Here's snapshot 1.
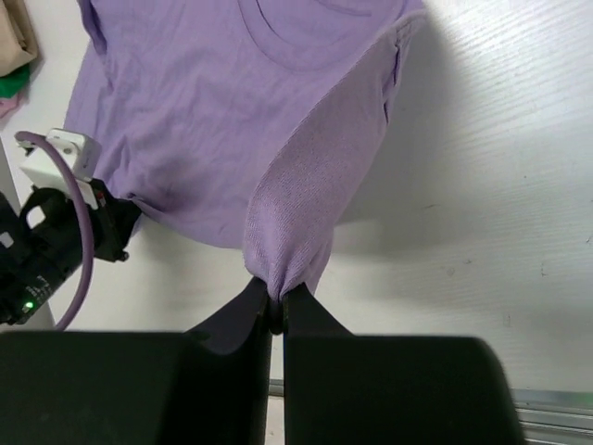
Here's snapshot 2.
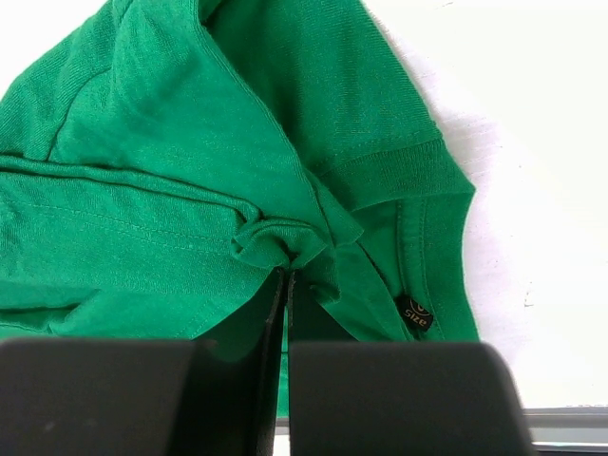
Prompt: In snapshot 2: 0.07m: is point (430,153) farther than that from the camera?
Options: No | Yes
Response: Yes

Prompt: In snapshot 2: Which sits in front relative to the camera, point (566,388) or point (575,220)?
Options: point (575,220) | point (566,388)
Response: point (575,220)

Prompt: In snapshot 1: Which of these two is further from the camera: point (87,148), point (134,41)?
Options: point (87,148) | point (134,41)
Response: point (134,41)

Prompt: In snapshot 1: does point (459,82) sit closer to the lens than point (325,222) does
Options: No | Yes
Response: No

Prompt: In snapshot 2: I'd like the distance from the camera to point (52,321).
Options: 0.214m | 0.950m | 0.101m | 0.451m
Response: 0.214m

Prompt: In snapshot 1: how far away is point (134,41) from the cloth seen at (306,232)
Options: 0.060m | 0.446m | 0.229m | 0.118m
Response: 0.446m

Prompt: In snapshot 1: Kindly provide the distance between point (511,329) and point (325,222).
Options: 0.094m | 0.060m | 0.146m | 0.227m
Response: 0.227m

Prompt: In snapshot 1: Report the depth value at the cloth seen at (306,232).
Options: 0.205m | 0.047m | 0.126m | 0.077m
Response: 0.126m

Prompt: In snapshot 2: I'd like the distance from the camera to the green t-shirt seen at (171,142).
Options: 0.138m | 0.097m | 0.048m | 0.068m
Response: 0.138m

